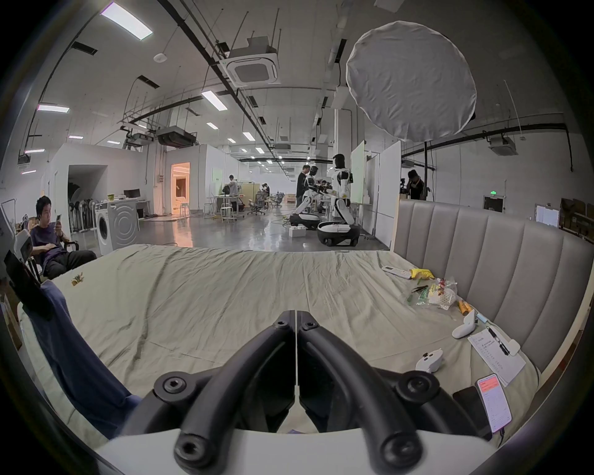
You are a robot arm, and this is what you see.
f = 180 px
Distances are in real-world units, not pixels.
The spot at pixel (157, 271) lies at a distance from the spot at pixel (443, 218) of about 1.3 m.
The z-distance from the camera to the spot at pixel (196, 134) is 5.8 m.
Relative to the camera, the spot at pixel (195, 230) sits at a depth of 4.1 m.
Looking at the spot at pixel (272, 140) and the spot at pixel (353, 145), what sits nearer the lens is the spot at pixel (353, 145).
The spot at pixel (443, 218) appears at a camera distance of 0.6 m.
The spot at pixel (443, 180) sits 5.0 m from the camera.
